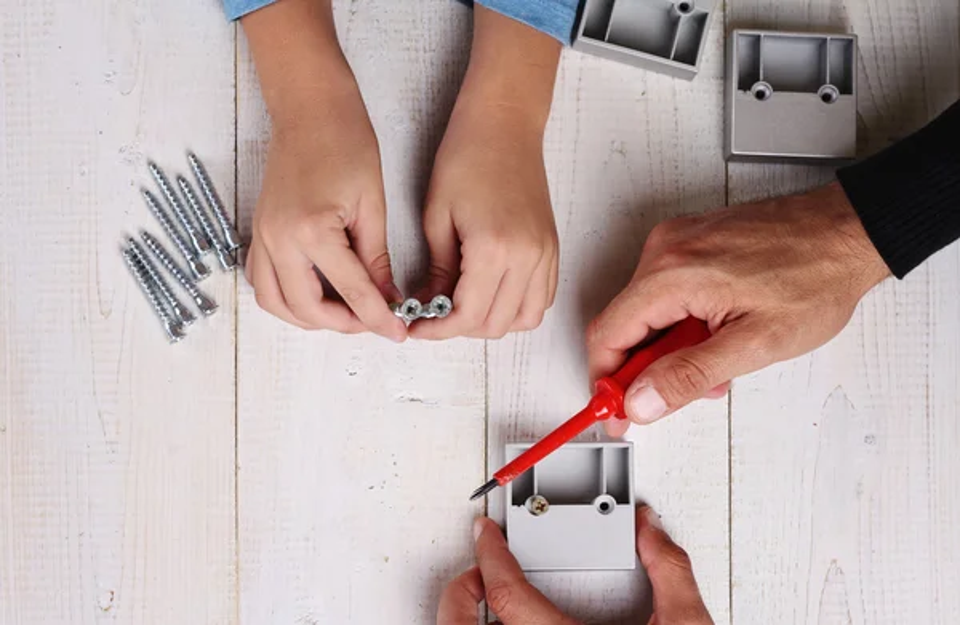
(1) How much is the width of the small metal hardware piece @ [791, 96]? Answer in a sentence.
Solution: The breadth of the small metal hardware piece @ [791, 96] is about 0.061 metres.
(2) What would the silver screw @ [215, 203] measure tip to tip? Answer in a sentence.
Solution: From one end to the other, the silver screw @ [215, 203] is roughly 0.049 metres.
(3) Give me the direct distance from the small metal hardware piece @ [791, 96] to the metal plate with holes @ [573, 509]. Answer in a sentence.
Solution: In the real scene, the small metal hardware piece @ [791, 96] and the metal plate with holes @ [573, 509] are separated by 0.213 metres, point to point.
